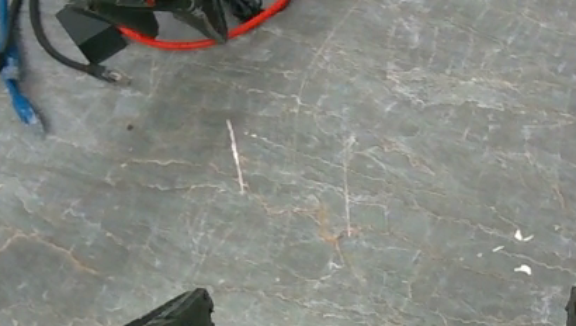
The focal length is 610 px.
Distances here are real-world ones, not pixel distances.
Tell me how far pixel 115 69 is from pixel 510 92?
32.9 cm

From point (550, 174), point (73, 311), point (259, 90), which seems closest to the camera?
point (550, 174)

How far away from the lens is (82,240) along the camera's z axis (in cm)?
47.2

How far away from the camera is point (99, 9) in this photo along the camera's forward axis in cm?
49.2

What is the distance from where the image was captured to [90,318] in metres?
0.436

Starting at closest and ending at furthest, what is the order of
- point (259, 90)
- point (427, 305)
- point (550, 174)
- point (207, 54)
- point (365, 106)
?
point (427, 305), point (550, 174), point (365, 106), point (259, 90), point (207, 54)

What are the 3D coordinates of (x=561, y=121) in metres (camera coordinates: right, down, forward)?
(0.202, -0.032, 0.428)

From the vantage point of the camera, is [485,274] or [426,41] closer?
[485,274]

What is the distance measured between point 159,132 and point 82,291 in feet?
0.445

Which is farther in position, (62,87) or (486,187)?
(62,87)

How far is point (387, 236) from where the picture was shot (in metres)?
0.414

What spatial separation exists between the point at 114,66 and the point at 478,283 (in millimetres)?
357

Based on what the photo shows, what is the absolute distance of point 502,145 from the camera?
16.89 inches

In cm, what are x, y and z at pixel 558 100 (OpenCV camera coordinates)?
(20.3, -4.8, 43.7)

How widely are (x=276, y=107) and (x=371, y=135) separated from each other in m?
0.082

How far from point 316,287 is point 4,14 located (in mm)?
406

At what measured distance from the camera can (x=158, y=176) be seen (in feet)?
1.595

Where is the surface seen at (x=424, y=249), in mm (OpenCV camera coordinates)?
(94, 59, 402)

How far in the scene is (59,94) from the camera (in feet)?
1.817

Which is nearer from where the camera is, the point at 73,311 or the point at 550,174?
the point at 550,174

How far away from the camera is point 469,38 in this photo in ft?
1.597

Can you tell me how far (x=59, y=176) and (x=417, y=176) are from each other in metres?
0.278

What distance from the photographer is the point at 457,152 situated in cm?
43.5
